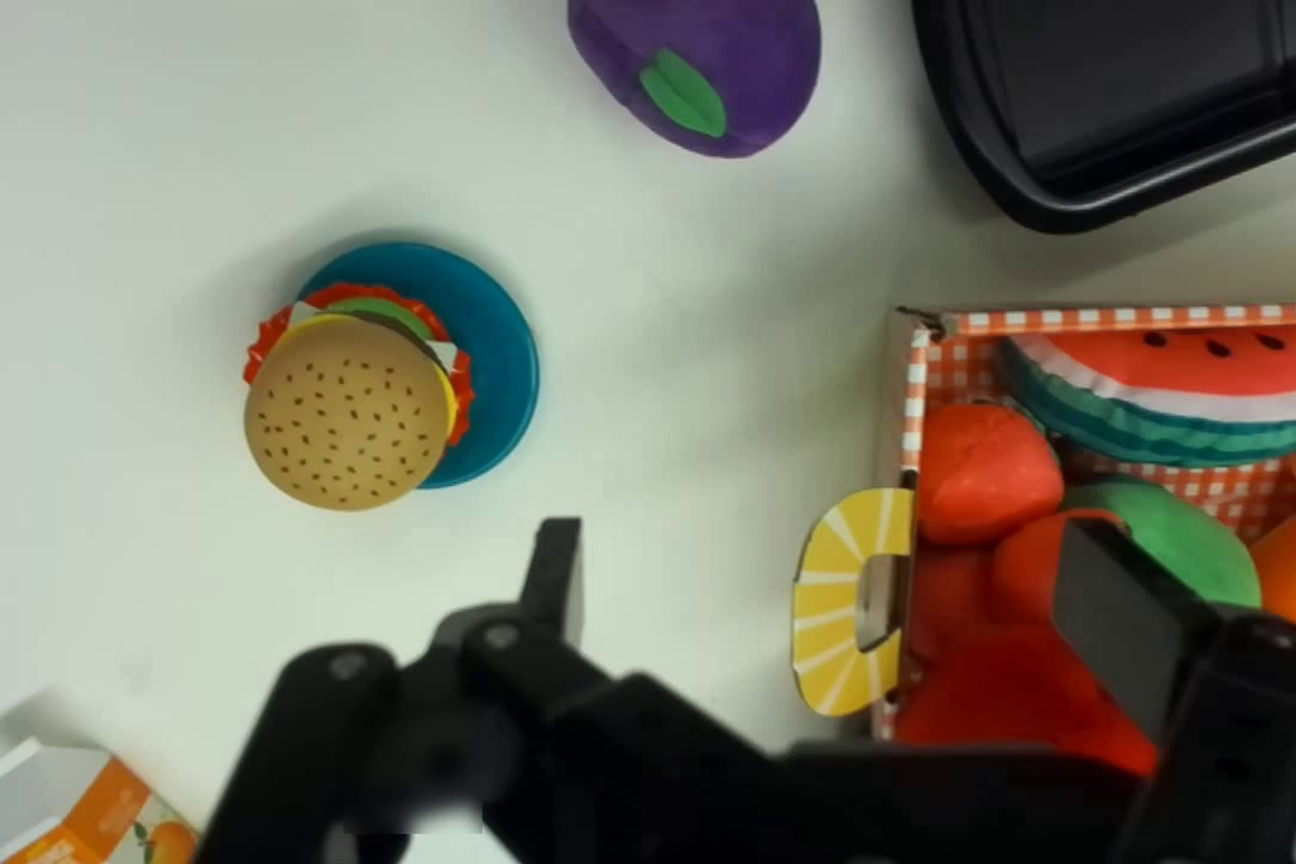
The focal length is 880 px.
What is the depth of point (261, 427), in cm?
29.6
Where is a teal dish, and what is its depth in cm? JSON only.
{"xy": [508, 371], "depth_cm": 35.0}
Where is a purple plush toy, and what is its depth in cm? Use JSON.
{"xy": [755, 53], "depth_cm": 25.8}
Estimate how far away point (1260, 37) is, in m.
0.321
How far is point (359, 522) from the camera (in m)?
0.381
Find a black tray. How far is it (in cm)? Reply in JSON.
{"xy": [1170, 83], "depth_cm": 32.5}
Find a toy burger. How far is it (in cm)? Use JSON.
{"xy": [349, 415], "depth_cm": 29.3}
